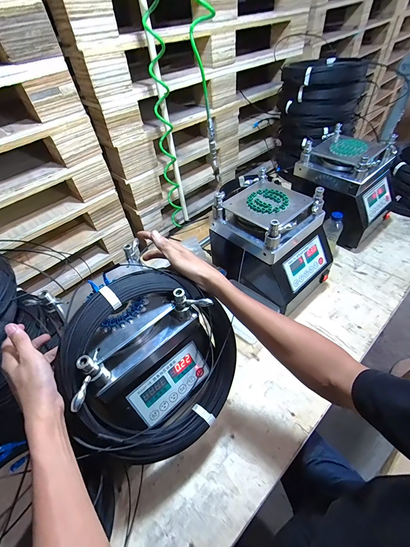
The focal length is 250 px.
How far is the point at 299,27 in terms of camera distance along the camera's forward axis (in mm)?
1071

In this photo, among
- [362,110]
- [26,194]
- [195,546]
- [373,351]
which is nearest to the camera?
[195,546]

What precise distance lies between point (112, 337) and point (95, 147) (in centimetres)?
63.9

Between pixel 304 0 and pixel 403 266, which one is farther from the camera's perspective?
pixel 304 0

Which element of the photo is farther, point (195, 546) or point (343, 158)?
point (343, 158)

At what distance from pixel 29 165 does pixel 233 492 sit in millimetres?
1112

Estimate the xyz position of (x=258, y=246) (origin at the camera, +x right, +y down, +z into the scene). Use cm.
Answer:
(12.7, -6.4, 60.2)

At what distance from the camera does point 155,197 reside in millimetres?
1002

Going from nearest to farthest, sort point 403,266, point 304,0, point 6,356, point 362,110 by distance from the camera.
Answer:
1. point 6,356
2. point 403,266
3. point 304,0
4. point 362,110

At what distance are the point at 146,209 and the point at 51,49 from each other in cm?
50.9

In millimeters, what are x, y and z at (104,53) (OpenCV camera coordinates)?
(-264, -576, 663)

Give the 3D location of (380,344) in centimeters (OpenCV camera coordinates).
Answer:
(102.2, 41.4, 147.5)

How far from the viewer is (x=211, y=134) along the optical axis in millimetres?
784

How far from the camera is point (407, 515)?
0.236 metres

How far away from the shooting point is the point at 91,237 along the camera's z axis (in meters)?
0.927

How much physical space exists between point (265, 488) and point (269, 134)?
1454mm

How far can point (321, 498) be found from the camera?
0.438 metres

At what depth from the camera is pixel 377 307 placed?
727mm

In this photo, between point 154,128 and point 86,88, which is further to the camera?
point 154,128

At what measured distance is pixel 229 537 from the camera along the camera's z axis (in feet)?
1.450

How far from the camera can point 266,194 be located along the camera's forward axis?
664 millimetres

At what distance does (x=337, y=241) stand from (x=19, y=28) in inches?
39.20

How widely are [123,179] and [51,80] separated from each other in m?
0.313
